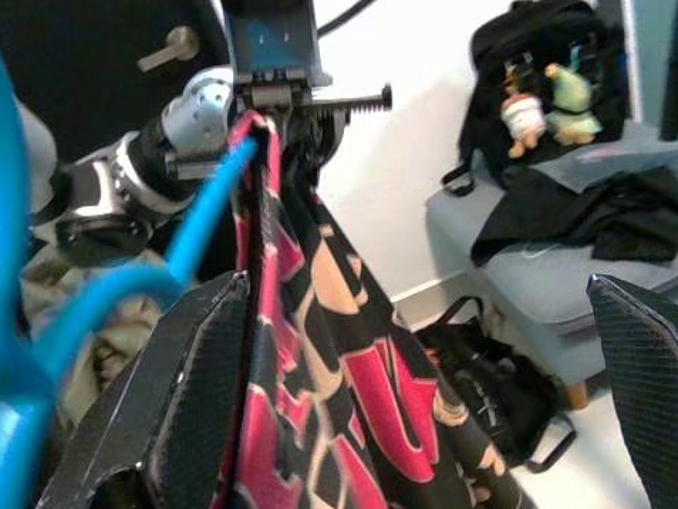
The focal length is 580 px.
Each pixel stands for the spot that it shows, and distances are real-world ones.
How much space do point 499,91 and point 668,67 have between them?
65.3 cm

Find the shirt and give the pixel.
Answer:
[331, 353]

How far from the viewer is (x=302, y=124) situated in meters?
0.284

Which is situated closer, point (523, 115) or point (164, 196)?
point (164, 196)

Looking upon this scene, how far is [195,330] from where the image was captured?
0.083m

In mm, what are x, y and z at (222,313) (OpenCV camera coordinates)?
(-18, 9, 94)

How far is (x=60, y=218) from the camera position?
1.398ft

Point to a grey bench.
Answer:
[556,283]

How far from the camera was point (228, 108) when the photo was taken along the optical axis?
36.9cm

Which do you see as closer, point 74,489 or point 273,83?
point 74,489

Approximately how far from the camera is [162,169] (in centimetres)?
41.6

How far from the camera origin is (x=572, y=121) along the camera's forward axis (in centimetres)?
105.7

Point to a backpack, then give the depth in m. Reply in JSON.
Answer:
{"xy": [543, 97], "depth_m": 1.075}

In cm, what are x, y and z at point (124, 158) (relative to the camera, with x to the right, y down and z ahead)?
(-15.5, -7.0, 42.1)

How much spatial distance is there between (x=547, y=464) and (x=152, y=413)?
1.170 m

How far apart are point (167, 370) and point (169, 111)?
0.351m

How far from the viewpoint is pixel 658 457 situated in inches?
3.35

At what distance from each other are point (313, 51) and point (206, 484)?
238 millimetres

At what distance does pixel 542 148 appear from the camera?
1107 millimetres

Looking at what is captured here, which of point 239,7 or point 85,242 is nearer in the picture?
point 239,7
